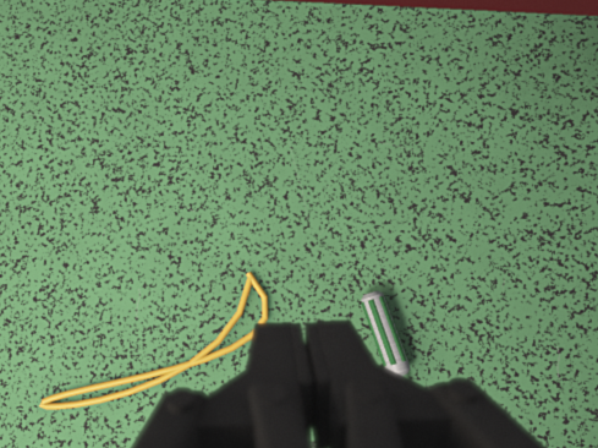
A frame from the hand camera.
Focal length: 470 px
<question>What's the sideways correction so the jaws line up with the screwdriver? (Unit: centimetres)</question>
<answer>For the screwdriver: 9.7 cm to the right.</answer>
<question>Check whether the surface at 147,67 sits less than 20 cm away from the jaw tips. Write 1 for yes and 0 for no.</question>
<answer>0</answer>
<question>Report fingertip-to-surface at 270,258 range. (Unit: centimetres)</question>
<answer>29.6 cm away.</answer>
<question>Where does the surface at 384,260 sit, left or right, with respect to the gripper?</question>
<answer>Right, I think.</answer>
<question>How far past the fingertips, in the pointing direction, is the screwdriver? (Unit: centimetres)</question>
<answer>I'd say 21.9 cm.</answer>
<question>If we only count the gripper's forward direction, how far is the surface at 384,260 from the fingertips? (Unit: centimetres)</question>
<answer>I'd say 26.5 cm.</answer>
